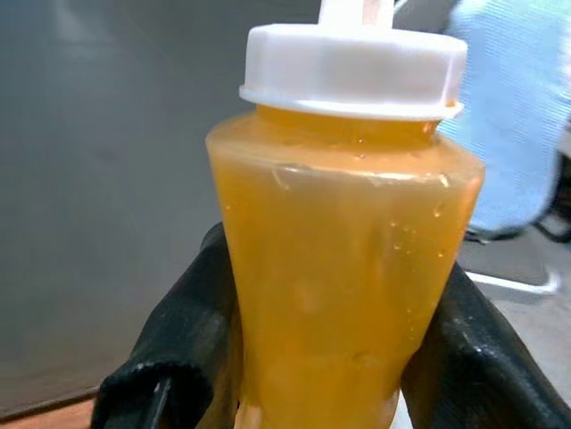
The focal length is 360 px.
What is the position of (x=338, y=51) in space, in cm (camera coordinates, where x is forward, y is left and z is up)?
(5.5, -0.8, 2.4)

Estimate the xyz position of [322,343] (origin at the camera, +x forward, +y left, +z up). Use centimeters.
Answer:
(6.1, -0.7, -2.3)

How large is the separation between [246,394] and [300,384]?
0.043 feet

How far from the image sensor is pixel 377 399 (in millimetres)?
68

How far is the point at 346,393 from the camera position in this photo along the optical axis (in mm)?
67

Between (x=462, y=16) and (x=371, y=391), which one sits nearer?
(x=371, y=391)

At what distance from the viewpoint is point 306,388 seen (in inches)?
2.65

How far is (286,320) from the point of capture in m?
0.061

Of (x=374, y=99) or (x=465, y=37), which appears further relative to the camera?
(x=465, y=37)

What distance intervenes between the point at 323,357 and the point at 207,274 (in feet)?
0.082

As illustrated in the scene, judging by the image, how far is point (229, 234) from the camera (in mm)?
60

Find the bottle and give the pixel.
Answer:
(343, 268)

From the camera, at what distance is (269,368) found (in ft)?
0.220

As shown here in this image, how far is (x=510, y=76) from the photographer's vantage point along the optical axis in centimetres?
63.5

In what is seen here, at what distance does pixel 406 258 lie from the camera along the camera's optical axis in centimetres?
5.6
